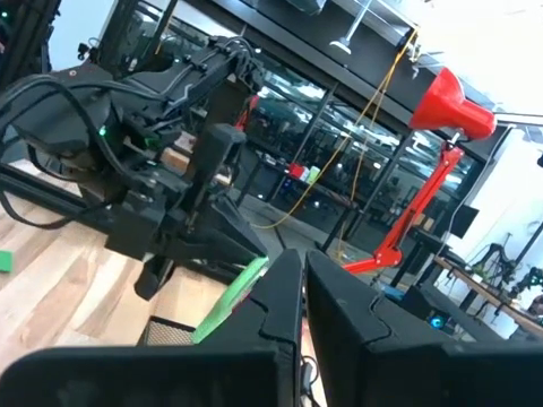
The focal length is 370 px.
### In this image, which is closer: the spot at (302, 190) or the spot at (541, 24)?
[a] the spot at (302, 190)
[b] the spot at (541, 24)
b

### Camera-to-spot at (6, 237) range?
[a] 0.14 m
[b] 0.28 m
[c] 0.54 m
c

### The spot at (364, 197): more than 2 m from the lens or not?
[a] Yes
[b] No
a

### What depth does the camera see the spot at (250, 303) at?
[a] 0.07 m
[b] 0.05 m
a

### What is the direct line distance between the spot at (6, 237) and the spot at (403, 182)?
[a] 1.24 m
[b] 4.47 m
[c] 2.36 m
b

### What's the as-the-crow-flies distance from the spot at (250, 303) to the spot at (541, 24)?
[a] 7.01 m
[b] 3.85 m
b

